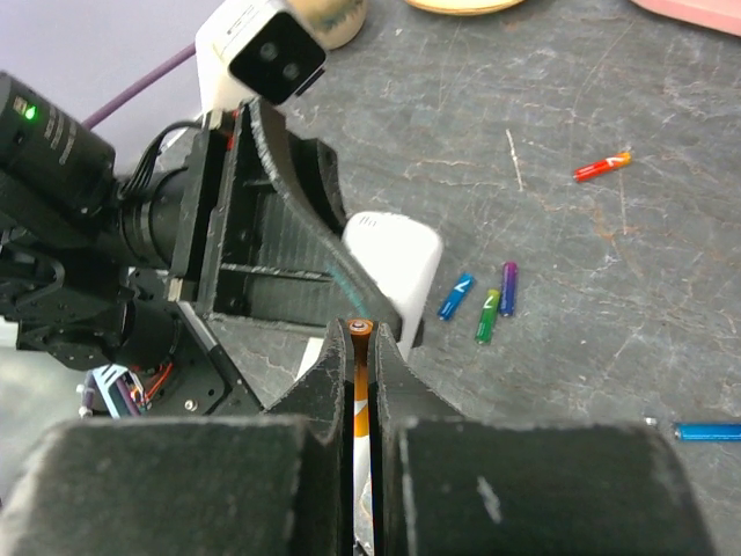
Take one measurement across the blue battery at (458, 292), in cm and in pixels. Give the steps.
Physical size ≈ 4.2 cm
Edge pixels: (442, 318), (470, 275)
Size in pixels = sqrt((470 - 442)^2 + (318 - 275)^2) = 51 px
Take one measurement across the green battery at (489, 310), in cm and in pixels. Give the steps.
Physical size ≈ 4.4 cm
Edge pixels: (481, 343), (495, 289)
Size in pixels = sqrt((495 - 481)^2 + (343 - 289)^2) = 56 px
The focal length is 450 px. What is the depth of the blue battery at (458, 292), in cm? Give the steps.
Distance = focal length * physical size / size in pixels = 450 * 4.2 / 51 = 37.1 cm
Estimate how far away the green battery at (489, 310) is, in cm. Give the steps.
Distance = focal length * physical size / size in pixels = 450 * 4.4 / 56 = 35.4 cm
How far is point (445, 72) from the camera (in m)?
0.471
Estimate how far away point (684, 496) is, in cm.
3.1
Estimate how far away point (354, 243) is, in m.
0.193
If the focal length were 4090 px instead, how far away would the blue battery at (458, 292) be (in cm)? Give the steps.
Distance = focal length * physical size / size in pixels = 4090 * 4.2 / 51 = 336.8 cm
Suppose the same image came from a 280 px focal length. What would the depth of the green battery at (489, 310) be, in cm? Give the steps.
Distance = focal length * physical size / size in pixels = 280 * 4.4 / 56 = 22.0 cm
